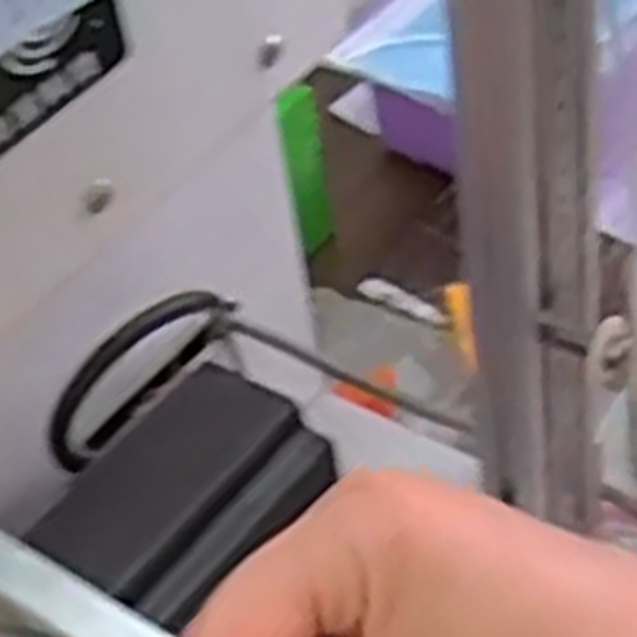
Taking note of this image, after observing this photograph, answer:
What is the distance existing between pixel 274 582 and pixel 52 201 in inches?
4.49

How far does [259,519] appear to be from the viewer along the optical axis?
412 mm

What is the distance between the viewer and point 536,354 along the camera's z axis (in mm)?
395

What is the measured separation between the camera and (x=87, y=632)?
0.258 meters

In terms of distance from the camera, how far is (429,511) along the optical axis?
11.45 inches

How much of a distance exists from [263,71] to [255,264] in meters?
0.107

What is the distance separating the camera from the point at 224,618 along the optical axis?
28.8 centimetres

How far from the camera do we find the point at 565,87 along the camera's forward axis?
14.10 inches

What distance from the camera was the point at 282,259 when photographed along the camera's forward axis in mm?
494

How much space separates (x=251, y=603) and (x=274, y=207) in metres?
0.218

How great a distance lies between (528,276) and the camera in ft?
1.231

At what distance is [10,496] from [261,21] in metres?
0.154

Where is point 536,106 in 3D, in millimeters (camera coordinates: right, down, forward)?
(53, -51, 343)

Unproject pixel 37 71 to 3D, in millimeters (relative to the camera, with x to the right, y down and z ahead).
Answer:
(-62, -55, 318)

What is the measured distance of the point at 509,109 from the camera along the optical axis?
34.3cm

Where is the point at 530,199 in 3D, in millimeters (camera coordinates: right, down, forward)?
(54, -30, 358)

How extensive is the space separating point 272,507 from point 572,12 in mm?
165
